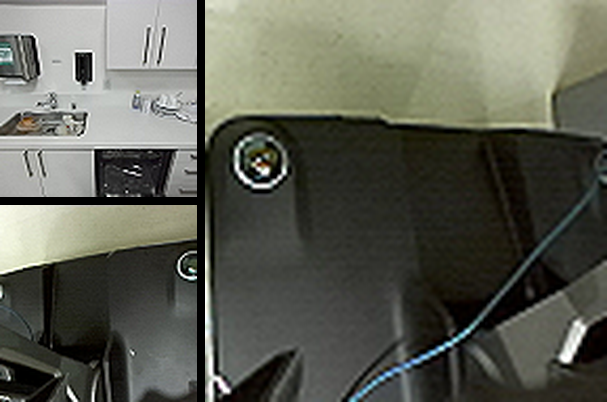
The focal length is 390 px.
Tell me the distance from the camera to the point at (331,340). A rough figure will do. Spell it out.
thirty-seven centimetres
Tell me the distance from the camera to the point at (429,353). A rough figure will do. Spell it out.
thirty-nine centimetres
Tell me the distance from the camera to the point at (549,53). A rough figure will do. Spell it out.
one hundred seven centimetres
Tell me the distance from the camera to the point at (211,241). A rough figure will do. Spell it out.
thirty-four centimetres
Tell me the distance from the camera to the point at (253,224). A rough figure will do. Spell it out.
thirty-six centimetres
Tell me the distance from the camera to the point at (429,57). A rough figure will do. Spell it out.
eighty-seven centimetres
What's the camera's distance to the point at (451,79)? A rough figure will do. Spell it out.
ninety centimetres
